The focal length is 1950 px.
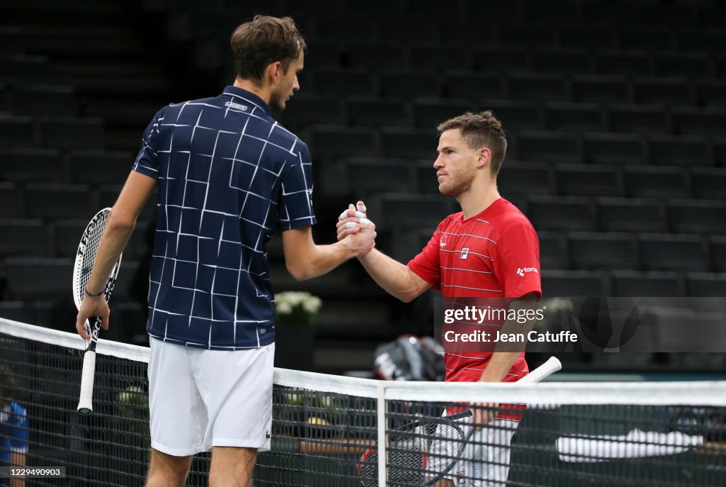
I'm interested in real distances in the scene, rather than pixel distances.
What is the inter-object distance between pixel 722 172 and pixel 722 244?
156cm

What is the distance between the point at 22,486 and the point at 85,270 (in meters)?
1.46

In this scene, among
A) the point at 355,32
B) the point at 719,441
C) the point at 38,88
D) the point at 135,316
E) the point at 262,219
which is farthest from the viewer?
the point at 355,32

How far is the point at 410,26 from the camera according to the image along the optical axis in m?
21.1

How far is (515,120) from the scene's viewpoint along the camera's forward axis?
61.2ft

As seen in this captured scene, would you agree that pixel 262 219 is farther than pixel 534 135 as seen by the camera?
No

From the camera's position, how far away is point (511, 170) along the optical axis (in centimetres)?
1677

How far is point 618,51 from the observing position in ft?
70.2

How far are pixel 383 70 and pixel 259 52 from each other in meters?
14.2

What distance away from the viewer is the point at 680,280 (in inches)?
610

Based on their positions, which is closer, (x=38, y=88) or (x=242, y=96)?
(x=242, y=96)

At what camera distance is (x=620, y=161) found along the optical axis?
18.4 meters

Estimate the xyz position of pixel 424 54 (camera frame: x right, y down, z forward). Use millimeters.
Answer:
(632, -1945, 20109)

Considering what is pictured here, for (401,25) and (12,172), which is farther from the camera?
(401,25)

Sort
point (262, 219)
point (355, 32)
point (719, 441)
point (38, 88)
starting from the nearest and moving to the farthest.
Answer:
1. point (719, 441)
2. point (262, 219)
3. point (38, 88)
4. point (355, 32)

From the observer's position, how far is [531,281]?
5.77 meters

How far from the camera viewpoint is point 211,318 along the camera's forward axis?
5.07 metres

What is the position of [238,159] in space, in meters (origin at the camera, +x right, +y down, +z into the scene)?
(-0.32, -0.22, 5.02)

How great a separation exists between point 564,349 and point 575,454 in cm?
844

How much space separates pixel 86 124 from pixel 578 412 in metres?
12.7

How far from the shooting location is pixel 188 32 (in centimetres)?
1922

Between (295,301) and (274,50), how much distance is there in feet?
26.4

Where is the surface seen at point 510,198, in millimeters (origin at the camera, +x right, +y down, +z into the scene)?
(1235, -381, 16375)
